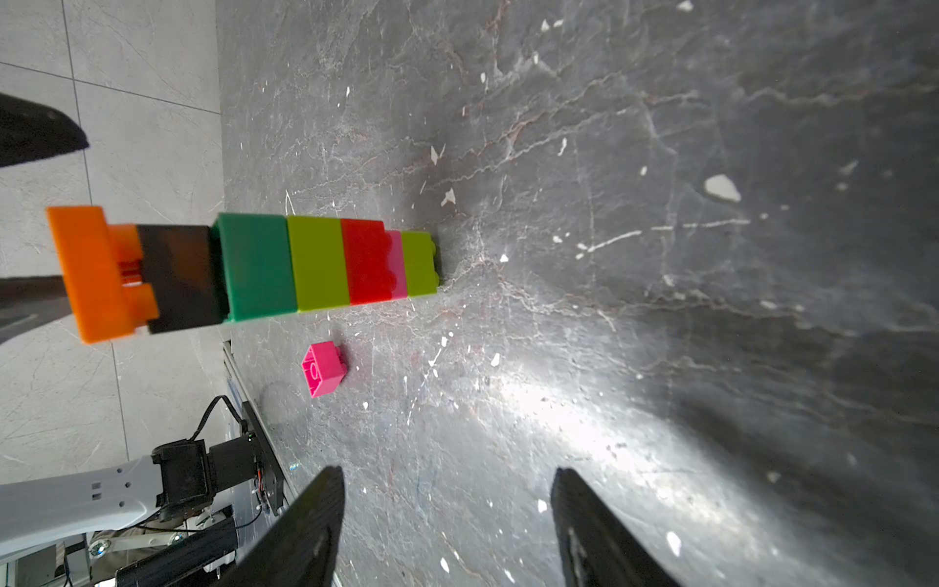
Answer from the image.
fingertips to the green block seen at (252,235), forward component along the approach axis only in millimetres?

39 millimetres

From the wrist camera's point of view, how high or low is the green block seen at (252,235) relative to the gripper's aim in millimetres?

up: 57 millimetres

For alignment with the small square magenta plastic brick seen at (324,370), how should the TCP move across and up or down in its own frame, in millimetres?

left: 105 millimetres, down: 80 millimetres

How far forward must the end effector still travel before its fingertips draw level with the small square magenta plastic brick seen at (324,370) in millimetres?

147 millimetres

